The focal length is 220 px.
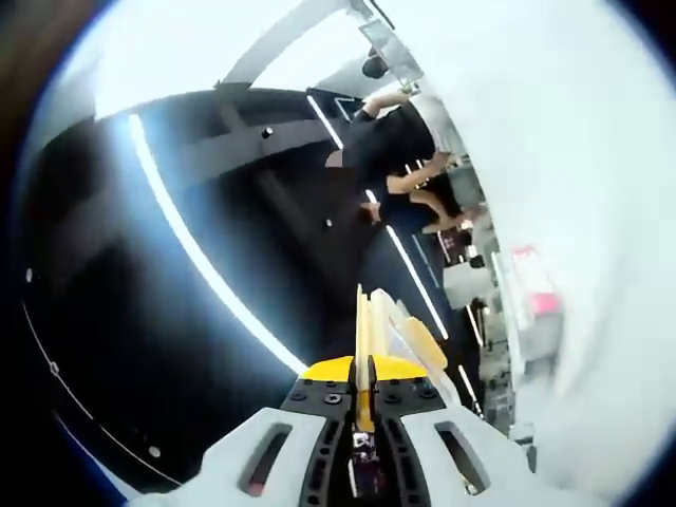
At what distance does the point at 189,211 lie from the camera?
1713mm

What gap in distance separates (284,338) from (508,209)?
2.392 meters

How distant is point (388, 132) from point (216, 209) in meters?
1.910

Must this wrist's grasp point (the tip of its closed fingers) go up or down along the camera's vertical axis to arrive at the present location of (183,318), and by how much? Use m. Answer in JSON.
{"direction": "down", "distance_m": 0.496}

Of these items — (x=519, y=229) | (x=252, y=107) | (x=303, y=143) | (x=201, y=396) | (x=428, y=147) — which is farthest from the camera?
(x=303, y=143)

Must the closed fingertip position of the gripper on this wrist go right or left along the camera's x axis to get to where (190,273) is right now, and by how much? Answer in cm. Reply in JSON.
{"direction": "left", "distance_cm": 157.4}

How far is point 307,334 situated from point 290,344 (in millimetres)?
266

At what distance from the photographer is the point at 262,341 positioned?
169.0 cm

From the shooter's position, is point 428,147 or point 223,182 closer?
point 428,147

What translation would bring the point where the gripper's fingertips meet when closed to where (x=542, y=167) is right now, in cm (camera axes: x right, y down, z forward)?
(15.9, -13.9, 1.9)

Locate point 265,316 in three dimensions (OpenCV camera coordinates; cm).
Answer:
(-100.5, 62.9, 214.9)

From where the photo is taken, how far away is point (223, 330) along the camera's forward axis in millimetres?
1729

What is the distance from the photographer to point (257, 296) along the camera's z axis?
213.0 centimetres

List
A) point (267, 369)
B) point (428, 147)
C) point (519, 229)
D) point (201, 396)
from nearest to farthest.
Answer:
point (519, 229) → point (428, 147) → point (201, 396) → point (267, 369)

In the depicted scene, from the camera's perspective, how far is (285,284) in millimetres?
2434

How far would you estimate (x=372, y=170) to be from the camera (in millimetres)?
1162

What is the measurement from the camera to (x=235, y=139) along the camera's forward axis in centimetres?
221.7

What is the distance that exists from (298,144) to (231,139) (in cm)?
112.6

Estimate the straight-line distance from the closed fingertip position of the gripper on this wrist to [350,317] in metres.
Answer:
3.051

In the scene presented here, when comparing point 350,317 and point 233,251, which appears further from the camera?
point 350,317

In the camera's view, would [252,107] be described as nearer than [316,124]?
Yes

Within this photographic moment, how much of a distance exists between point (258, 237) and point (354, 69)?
406.4cm

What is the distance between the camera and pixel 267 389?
1.862m

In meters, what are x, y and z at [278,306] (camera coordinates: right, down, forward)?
(-0.906, 0.549, 2.294)

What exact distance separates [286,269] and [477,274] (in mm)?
4541

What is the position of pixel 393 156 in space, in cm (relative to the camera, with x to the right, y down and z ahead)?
(17.1, -52.9, 109.4)

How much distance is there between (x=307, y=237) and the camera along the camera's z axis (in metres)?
2.841
